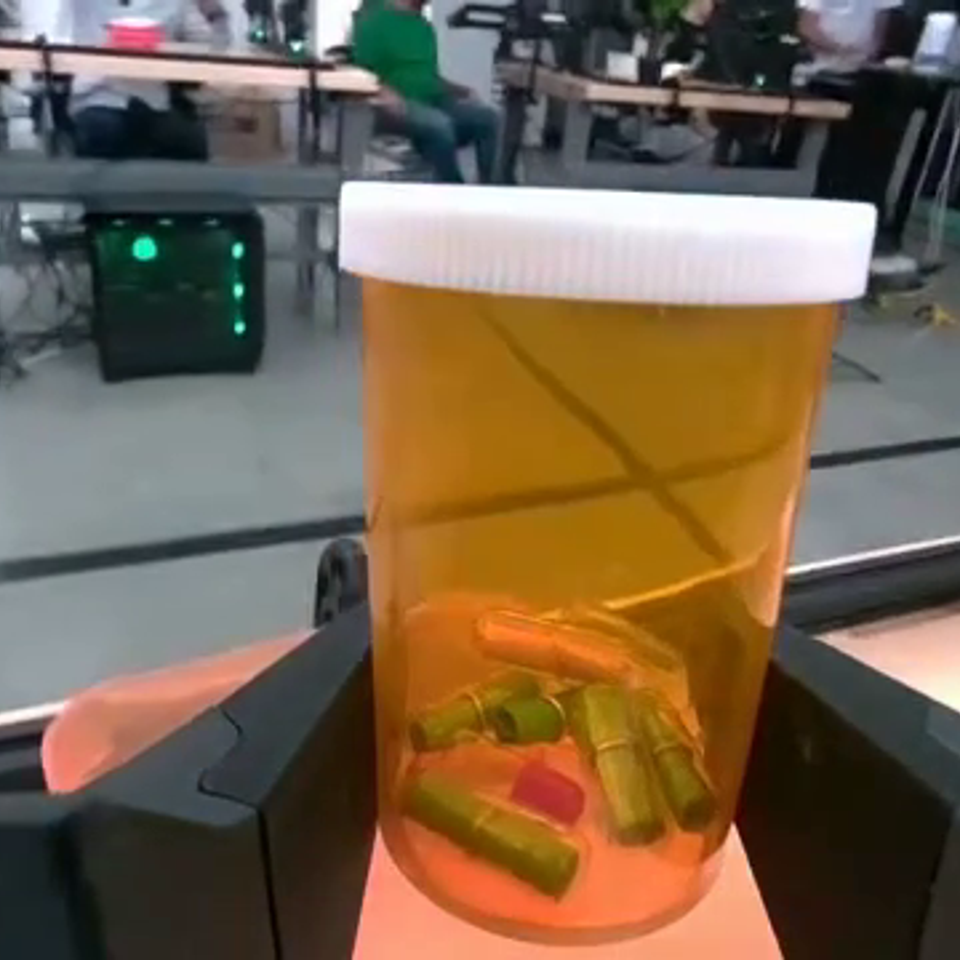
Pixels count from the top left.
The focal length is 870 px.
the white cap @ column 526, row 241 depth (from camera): 6.6 centimetres.
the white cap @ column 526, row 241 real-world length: 4.5 centimetres.
